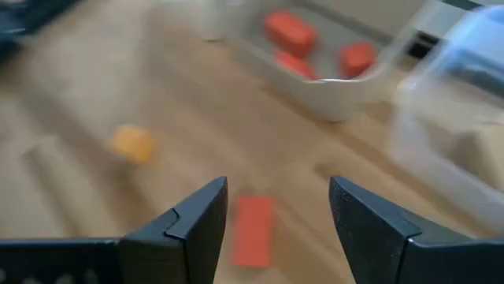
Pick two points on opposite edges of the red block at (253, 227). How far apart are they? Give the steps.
Real size ≈ 6.2 cm
Edges: (251, 267), (256, 196)
Size in pixels = √((256 − 251)² + (267 − 196)²) = 71 px
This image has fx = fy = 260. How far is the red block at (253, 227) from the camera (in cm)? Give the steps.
Depth = focal length × real size / size in pixels = 260 × 6.2 / 71 = 22.7 cm
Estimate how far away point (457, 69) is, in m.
0.269
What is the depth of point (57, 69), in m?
0.397
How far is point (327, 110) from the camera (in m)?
0.265
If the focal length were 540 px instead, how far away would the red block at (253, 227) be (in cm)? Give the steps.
Depth = focal length × real size / size in pixels = 540 × 6.2 / 71 = 47.2 cm
